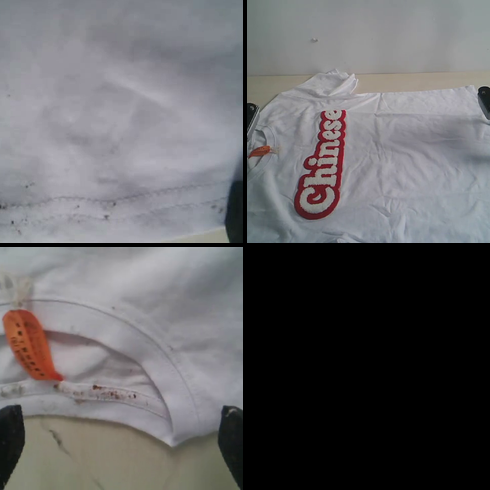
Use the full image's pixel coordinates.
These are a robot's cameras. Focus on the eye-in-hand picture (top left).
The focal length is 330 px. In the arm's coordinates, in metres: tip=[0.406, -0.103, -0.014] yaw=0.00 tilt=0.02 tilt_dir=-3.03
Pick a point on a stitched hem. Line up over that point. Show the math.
Stitched hem: at (97, 208)
Going straight down, the gripper lands at: (99, 196)
Error right in the image ~ -0.001 m
Error up in the image ~ -0.005 m
Image right, in the arm's axes = (cos(yaw), sin(yaw)) = (cos(0.00), sin(0.00)) = (1.000, 0.000)
Image up, in the arm's axes = (-sin(yaw), cos(yaw)) = (0.000, 1.000)
Move = error right * image right + error up * image up = -0.001 * (1.000, 0.000) + (-0.005) * (0.000, 1.000) = (-0.001, -0.005) m
Target = tip + move = (0.406, -0.103) + (-0.001, -0.005) = (0.405, -0.108) m
Length of the move = sqrt((-0.001)**2 + (-0.005)**2) = 0.005 m
Lined up before the move (within 0.02 m)? 0.005 < 0.02, so yes
